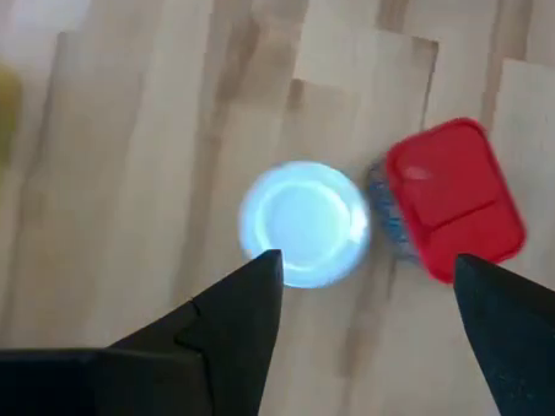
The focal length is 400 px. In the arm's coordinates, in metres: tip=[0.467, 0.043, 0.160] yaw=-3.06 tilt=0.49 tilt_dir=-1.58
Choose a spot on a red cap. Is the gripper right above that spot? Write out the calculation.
Red cap: at (446, 181)
Where the gripper would land: (358, 265)
Error right in the picture ≈ 0.041 m
Error up in the picture ≈ 0.035 m
Picture right, in the arm's axes = (cos(yaw), sin(yaw)) = (cos(-3.06), sin(-3.06)) = (-0.997, -0.082)
Picture up, in the arm's axes = (-sin(yaw), cos(yaw)) = (0.082, -0.997)
Move = error right × picture right + error up × picture up = 0.041 × (-0.997, -0.082) + 0.035 × (0.082, -0.997) = (-0.038, -0.038) m
Target = tip + move = (0.467, 0.043) + (-0.038, -0.038) = (0.429, 0.005) m
Length of the move = √((-0.038)² + (-0.038)²) = 0.054 m
Lined up (within 0.02 m)? 0.054 ≥ 0.02, so no
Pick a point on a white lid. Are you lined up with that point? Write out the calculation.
White lid: at (303, 209)
Where the gripper would land: (358, 265)
Error right in the picture ≈ -0.019 m
Error up in the picture ≈ 0.020 m
Picture right, in the arm's axes = (cos(yaw), sin(yaw)) = (cos(-3.06), sin(-3.06)) = (-0.997, -0.082)
Picture up, in the arm's axes = (-sin(yaw), cos(yaw)) = (0.082, -0.997)
Move = error right × picture right + error up × picture up = -0.019 × (-0.997, -0.082) + 0.020 × (0.082, -0.997) = (0.021, -0.018) m
Target = tip + move = (0.467, 0.043) + (0.021, -0.018) = (0.488, 0.025) m
Length of the move = √(0.021² + (-0.018)²) = 0.028 m
Lined up (within 0.02 m)? 0.028 ≥ 0.02, so no
